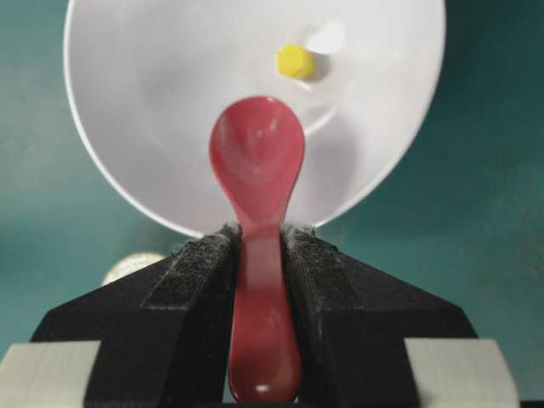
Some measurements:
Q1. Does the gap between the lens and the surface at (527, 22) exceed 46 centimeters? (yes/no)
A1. no

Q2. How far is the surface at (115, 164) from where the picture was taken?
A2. 22.5 centimeters

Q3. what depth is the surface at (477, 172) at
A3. 25.3 centimeters

